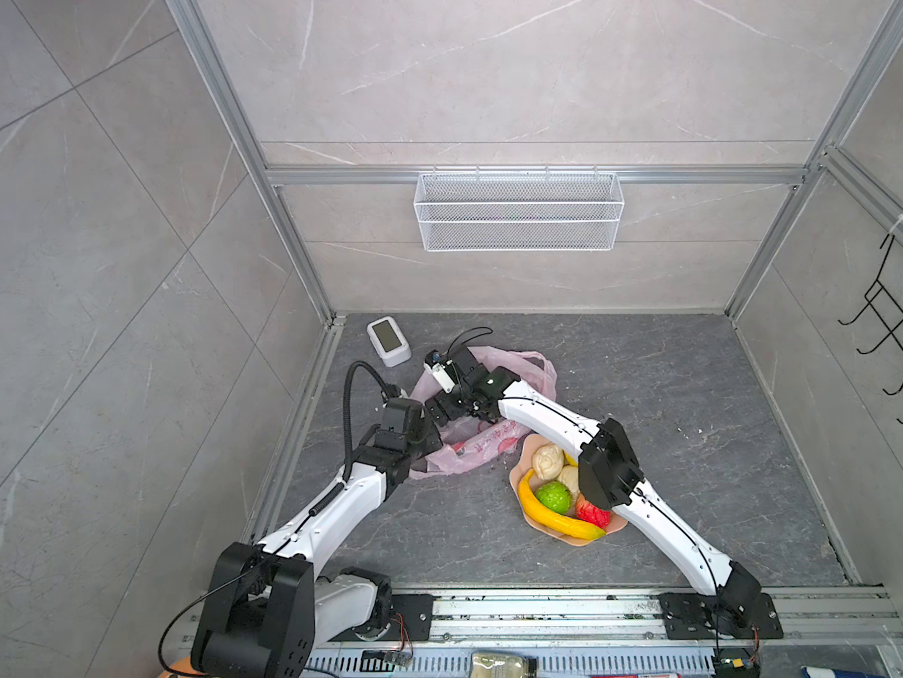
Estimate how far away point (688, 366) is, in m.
1.12
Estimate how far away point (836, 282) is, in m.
0.88
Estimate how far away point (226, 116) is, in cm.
82.4
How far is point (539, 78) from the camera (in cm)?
80.1
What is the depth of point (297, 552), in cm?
44.1
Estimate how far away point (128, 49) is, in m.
0.62
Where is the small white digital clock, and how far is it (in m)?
(389, 342), 1.104 m
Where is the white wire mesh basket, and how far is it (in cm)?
(450, 217), 90.1 cm
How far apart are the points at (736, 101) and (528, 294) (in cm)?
64.2
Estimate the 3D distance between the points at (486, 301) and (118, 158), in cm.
81.4
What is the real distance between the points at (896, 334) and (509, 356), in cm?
71.9
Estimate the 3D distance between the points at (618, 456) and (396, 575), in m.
0.48
